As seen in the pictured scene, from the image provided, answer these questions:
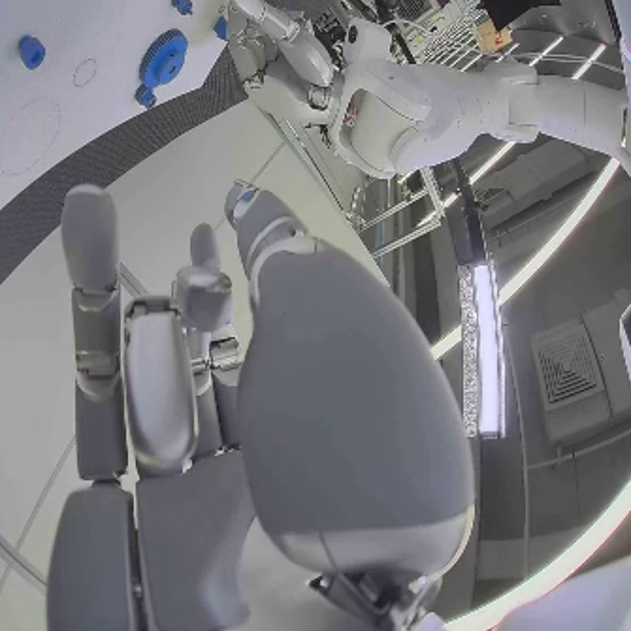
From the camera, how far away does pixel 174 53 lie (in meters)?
0.184

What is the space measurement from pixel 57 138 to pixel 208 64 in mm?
265

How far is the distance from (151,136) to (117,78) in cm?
21.2

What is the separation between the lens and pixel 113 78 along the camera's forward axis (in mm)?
149

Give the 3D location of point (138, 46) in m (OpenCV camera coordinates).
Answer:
(-0.158, -0.208, 0.145)

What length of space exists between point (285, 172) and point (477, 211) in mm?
939

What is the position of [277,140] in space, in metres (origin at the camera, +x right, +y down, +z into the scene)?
(-0.190, -0.794, 1.292)

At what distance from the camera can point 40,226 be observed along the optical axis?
189 mm

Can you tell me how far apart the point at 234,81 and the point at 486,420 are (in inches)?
35.50

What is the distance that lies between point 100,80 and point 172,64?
0.085 m

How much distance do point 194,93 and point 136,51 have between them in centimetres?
23.7

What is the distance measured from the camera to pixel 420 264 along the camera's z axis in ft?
9.385

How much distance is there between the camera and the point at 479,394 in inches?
23.21

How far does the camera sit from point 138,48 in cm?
14.8

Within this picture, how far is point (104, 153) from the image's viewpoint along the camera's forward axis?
234mm

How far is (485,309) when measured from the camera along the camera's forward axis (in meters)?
0.624

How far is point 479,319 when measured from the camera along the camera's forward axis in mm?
627

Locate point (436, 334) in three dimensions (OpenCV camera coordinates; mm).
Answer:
(1258, 165, 2532)
